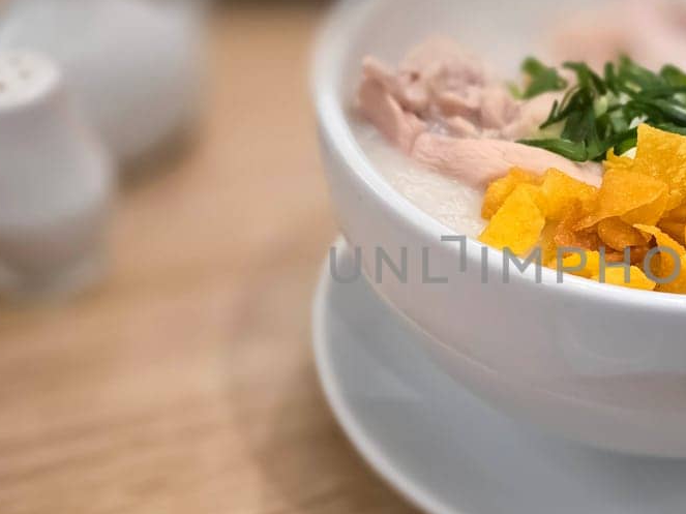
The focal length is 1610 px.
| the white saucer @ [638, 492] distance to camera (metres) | 0.35 |
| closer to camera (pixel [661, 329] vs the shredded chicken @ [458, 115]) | pixel [661, 329] |
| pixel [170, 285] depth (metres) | 0.44 |
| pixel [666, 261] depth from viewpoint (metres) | 0.32 |
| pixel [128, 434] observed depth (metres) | 0.39 |
